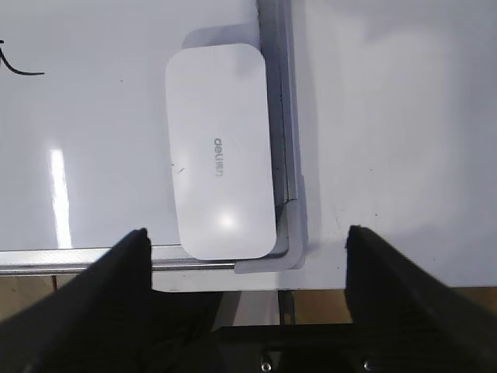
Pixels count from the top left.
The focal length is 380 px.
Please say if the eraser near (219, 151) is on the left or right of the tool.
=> left
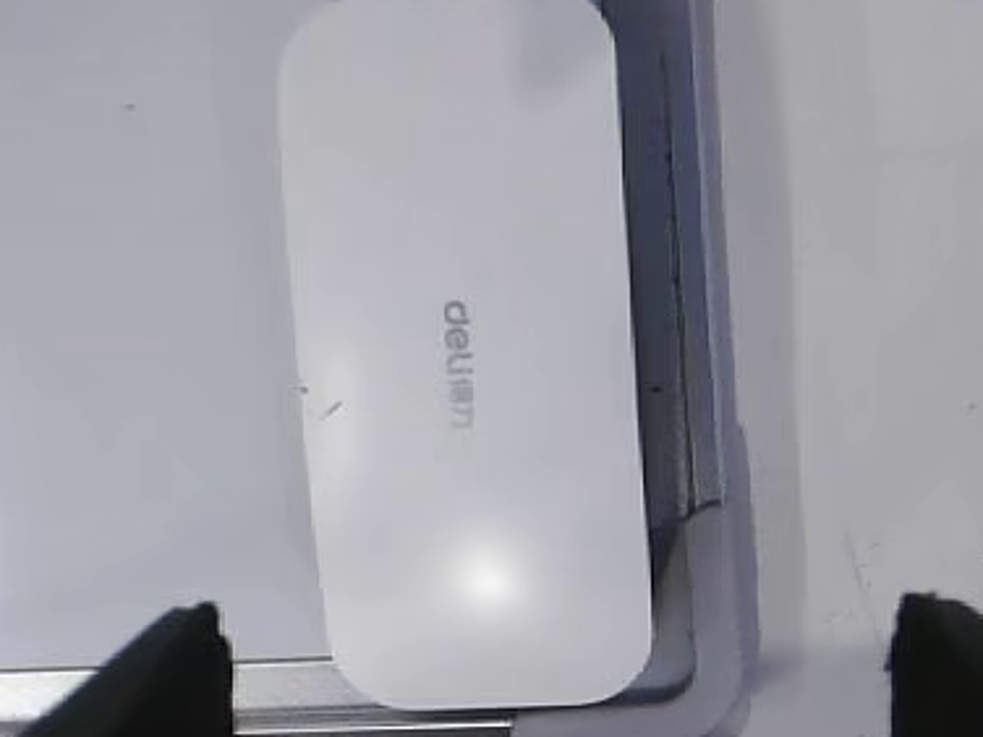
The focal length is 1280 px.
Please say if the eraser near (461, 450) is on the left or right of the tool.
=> left
